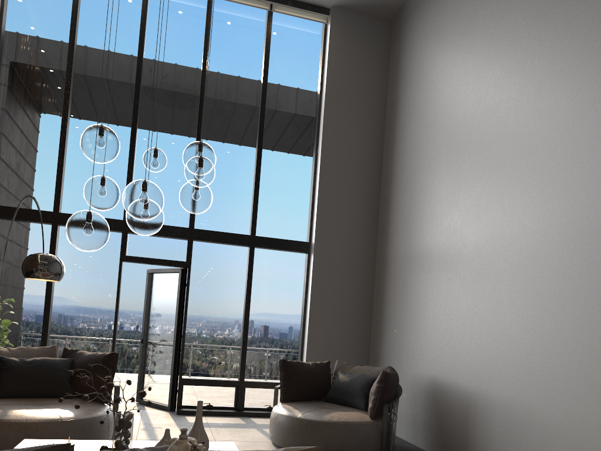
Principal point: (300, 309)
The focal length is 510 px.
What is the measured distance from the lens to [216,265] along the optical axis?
722cm

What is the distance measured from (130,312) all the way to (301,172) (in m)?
17.9

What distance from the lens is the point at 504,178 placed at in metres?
4.76

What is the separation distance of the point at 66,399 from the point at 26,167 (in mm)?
3438

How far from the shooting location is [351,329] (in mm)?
7435

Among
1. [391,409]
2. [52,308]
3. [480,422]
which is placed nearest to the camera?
[480,422]

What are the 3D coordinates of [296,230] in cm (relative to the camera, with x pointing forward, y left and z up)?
(753, 6, 115)

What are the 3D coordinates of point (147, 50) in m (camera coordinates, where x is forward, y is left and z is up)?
(7.04, 2.09, 3.54)

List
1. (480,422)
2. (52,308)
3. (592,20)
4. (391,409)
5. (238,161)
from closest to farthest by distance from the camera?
(592,20)
(480,422)
(391,409)
(52,308)
(238,161)

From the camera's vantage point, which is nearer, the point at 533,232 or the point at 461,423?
the point at 533,232

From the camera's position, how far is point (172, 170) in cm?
709

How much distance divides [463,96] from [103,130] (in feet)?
13.1

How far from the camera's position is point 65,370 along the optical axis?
504 centimetres

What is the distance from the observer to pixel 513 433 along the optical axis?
14.3 ft

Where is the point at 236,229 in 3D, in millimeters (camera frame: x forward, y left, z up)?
(7307, 906, 1127)

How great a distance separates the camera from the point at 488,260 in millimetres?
4901

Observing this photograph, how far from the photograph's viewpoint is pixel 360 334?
747 cm

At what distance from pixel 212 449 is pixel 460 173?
3.87 meters

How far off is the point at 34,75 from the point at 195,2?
2.42 meters

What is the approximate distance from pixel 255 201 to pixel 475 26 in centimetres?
342

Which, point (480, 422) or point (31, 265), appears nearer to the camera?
point (31, 265)

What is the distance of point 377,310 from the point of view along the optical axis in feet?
24.1

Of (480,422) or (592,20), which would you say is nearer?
(592,20)
